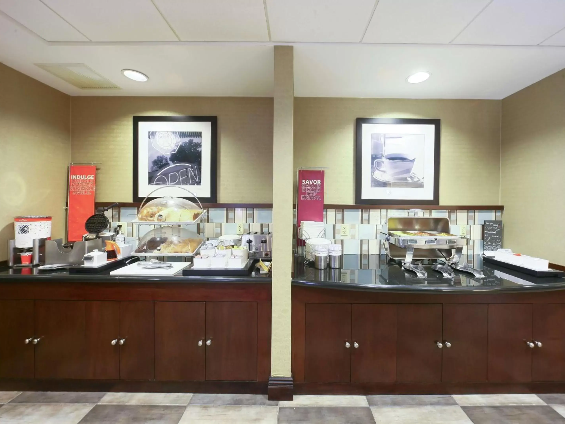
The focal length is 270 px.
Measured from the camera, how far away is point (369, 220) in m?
2.87

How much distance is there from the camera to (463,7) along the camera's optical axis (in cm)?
159

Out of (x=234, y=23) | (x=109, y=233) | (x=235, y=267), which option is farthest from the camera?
(x=109, y=233)

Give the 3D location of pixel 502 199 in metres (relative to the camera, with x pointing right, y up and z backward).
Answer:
(2.38, 0.14, -2.92)

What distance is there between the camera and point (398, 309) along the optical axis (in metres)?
2.02

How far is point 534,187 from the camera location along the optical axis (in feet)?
8.33

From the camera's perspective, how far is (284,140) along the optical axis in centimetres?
197

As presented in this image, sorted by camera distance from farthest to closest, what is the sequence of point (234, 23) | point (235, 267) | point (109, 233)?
point (109, 233) > point (235, 267) > point (234, 23)

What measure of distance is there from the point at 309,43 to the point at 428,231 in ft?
6.63

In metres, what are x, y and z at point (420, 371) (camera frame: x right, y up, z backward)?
(1.04, -1.20, -2.03)

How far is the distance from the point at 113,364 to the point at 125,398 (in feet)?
0.86

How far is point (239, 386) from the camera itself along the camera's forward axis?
6.66 feet

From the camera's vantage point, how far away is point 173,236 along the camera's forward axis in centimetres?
229

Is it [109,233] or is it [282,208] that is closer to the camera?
[282,208]

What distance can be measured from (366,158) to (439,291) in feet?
5.00

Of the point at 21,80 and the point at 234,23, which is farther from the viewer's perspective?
the point at 21,80

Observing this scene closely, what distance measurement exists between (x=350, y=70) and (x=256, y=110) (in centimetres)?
103

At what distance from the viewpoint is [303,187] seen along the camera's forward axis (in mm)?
2752

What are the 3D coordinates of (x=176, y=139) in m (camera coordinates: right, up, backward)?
(-1.14, 0.78, -2.83)

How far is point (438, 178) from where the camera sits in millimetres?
2883

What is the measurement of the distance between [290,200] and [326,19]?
1194 millimetres

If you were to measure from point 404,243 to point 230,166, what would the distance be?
1866 millimetres

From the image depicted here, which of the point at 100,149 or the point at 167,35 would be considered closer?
the point at 167,35
